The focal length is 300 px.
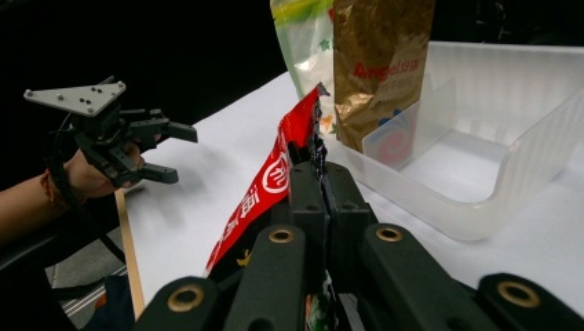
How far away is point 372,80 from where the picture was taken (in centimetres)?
24.9

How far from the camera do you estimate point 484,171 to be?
27.3 centimetres

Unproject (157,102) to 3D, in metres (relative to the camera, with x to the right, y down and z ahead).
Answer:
(-0.511, -0.245, 1.144)

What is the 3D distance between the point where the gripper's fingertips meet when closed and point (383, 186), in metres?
0.174

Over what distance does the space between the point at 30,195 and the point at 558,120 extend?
57.1 centimetres

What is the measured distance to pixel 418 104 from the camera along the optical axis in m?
0.277

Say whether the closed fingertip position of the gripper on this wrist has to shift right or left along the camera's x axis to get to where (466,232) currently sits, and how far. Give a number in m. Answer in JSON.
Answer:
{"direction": "right", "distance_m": 0.117}

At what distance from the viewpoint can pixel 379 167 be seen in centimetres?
25.0

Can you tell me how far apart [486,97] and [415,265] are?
28.7cm

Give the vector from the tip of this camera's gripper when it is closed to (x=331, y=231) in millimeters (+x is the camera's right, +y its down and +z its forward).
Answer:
(2, 9, -30)

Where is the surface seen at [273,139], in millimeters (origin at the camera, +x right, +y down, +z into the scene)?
(-26, -40, 449)

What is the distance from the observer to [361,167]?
282 millimetres

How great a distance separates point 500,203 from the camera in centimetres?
19.5

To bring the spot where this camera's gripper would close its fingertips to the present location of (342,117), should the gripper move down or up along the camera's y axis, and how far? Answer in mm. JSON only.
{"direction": "up", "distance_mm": 53}

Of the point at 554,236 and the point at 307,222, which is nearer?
the point at 307,222

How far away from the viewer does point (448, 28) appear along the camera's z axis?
4.648 ft

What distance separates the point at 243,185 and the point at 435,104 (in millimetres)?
239

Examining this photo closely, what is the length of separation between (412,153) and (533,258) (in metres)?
0.134

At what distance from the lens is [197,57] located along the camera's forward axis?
3.836 ft

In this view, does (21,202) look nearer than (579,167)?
No

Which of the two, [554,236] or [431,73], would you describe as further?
[431,73]

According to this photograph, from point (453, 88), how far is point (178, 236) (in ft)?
1.112

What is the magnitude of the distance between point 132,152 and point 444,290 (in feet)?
1.385

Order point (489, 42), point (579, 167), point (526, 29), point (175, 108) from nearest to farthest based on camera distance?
1. point (579, 167)
2. point (175, 108)
3. point (489, 42)
4. point (526, 29)

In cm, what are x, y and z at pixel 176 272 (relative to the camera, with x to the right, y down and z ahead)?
(-11.6, 10.8, 30.3)

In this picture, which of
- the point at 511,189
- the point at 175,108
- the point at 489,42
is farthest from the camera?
the point at 489,42

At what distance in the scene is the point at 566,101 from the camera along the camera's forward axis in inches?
6.95
